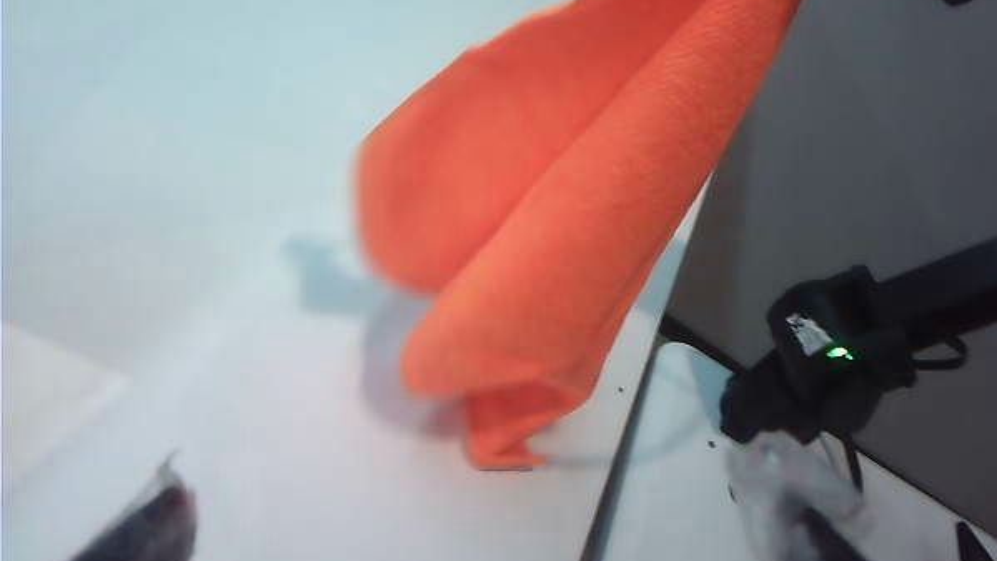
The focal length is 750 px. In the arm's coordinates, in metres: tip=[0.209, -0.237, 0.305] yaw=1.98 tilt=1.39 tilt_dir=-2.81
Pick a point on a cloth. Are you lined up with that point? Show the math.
Cloth: at (566, 182)
Where the gripper would land if it went straight down: below the image
Gap right in the image ≈ 0.042 m
Gap up in the image ≈ 0.163 m
Image right, in the arm's axes = (cos(yaw), sin(yaw)) = (cos(1.98), sin(1.98)) = (-0.398, 0.917)
Image up, in the arm's axes = (-sin(yaw), cos(yaw)) = (-0.917, -0.398)
Move = gap right × image right + gap up × image up = 0.042 × (-0.398, 0.917) + 0.163 × (-0.917, -0.398) = (-0.166, -0.026) m
Target = tip + move = (0.209, -0.237) + (-0.166, -0.026) = (0.043, -0.263) m
Length of the move = √((-0.166)² + (-0.026)²) = 0.168 m
Lined up (within 0.02 m)? 0.168 ≥ 0.02, so no
